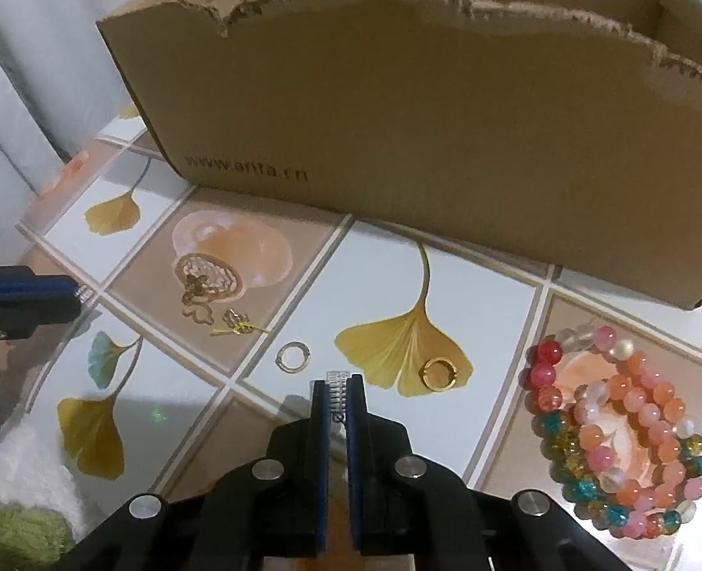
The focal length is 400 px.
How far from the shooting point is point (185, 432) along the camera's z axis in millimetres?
137

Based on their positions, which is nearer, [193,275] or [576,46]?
[576,46]

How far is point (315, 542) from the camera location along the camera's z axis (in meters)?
0.063

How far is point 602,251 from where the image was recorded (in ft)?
0.453

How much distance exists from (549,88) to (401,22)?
0.048m

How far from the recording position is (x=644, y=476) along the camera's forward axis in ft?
0.355

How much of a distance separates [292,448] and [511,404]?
8.6 centimetres

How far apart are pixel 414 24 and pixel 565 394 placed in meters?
0.136

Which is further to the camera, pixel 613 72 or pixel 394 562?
pixel 394 562

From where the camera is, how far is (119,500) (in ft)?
0.398

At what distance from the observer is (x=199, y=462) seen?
5.11 inches

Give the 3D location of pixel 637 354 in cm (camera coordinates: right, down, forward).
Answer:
(11.9, 2.8, 13.1)

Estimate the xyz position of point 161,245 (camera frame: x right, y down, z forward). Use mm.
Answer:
(-99, -21, 191)

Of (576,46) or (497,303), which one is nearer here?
(576,46)

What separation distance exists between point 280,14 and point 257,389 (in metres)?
0.134

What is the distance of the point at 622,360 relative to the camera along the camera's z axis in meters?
0.131

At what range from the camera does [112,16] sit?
120 millimetres
